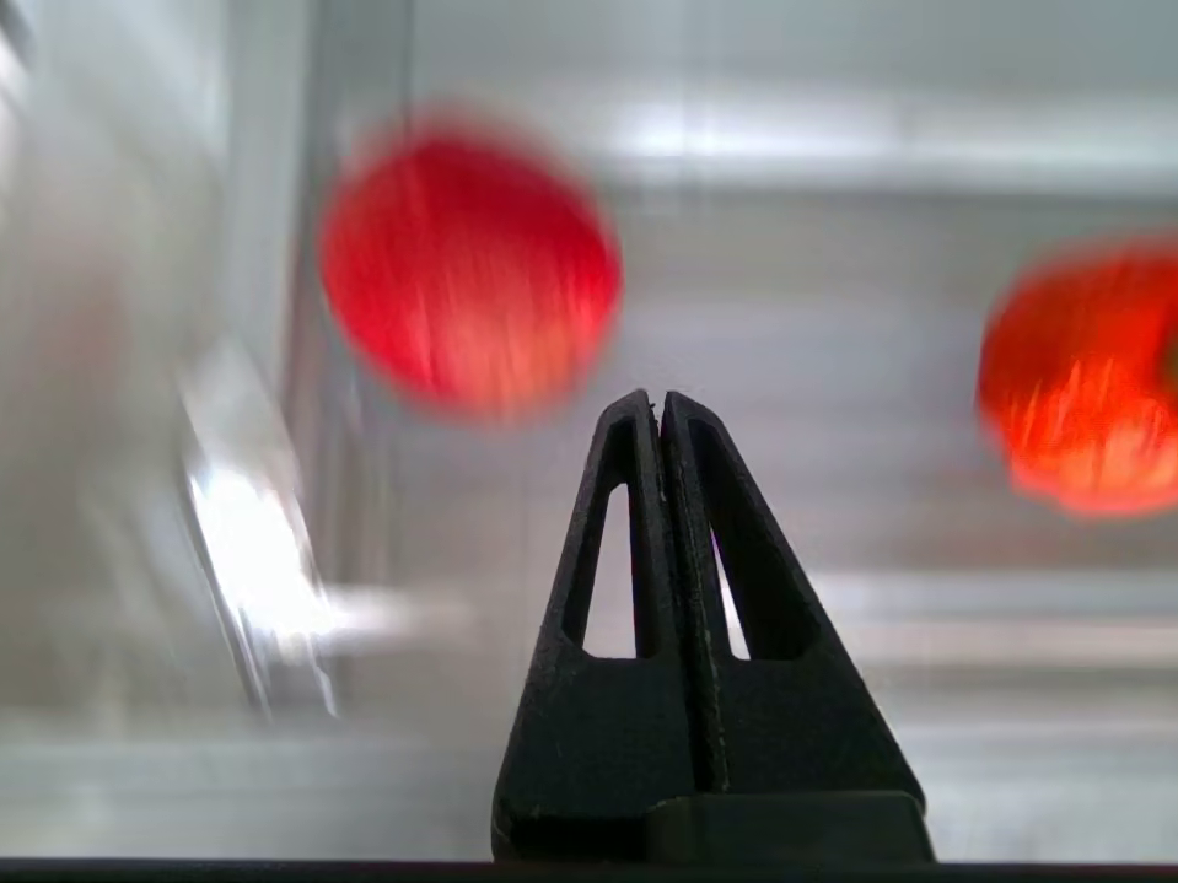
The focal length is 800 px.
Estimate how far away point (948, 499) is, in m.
0.254
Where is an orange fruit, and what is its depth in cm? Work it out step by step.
Position in the image: (1128, 375)
Edges: (1098, 251), (1163, 507)
Apparent size = sqrt((1163 - 1098)^2 + (507 - 251)^2) = 264 px
Actual size: about 7.7 cm
Depth = focal length * actual size / apparent size = 800 * 7.7 / 264 = 23.3 cm
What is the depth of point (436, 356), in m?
0.225
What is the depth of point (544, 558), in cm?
24.4
